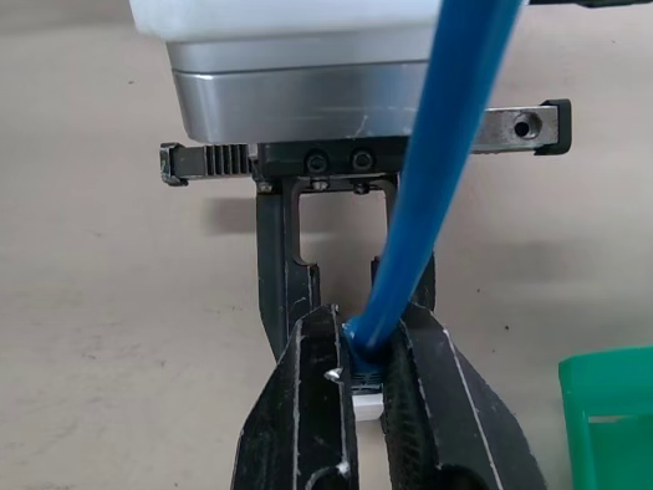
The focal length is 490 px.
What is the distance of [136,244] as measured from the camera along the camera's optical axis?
159 millimetres

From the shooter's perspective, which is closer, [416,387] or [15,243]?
[416,387]

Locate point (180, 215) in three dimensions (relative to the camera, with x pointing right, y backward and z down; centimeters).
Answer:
(-4.9, -16.3, -1.0)

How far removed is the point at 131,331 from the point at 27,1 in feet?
0.502

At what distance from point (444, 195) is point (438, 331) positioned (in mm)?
28

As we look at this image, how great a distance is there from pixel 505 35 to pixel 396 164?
0.075m

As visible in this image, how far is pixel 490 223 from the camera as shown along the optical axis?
0.522ft

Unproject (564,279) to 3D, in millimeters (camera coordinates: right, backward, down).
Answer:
(74, -153, 11)

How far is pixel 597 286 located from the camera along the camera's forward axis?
15.3 centimetres

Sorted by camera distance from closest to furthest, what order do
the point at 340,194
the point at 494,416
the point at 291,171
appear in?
the point at 494,416 → the point at 291,171 → the point at 340,194

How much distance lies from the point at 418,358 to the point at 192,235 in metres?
0.107

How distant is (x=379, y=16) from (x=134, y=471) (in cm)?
12.9

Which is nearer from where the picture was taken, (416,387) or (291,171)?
(416,387)

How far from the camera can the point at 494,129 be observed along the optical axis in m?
0.128

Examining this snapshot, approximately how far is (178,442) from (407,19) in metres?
0.122

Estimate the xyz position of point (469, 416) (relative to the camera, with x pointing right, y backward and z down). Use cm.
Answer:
(1.9, -6.4, 2.3)

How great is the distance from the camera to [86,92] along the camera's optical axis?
0.598ft

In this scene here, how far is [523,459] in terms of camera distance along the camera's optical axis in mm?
60

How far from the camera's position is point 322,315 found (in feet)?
0.273

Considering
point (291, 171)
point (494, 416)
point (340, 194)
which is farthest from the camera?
point (340, 194)

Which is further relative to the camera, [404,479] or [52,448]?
[52,448]

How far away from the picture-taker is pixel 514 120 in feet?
0.420

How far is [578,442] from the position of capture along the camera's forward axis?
11.4 cm
